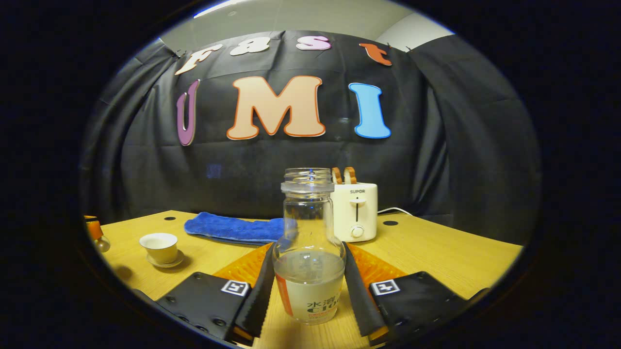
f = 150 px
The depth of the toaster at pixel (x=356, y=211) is 341 mm.
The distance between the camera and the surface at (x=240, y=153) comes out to 485 mm.
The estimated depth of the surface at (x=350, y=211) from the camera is 342 mm.
